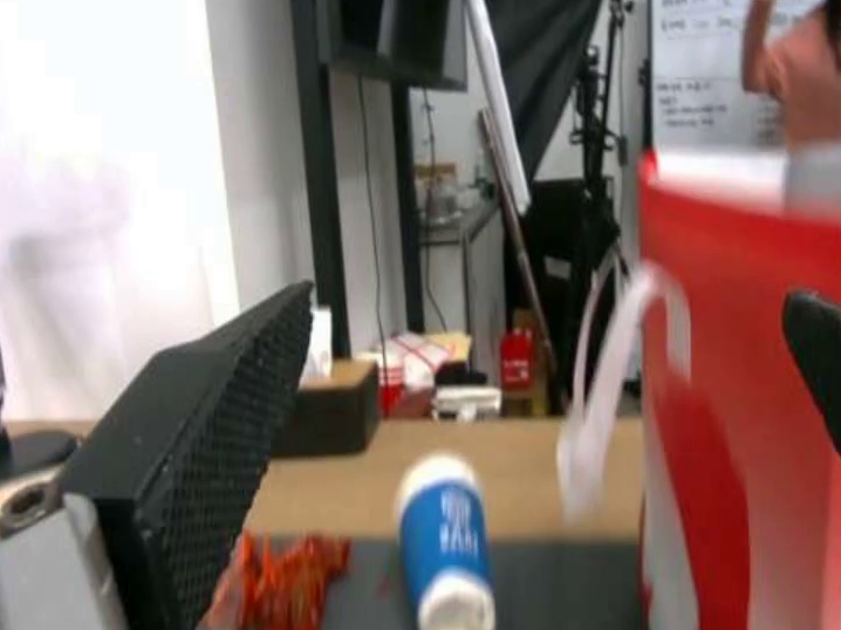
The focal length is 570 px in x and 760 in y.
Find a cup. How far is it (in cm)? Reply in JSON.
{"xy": [443, 535], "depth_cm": 48.6}
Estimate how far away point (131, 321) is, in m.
0.873
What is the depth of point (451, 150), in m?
2.720
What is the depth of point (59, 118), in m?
0.836
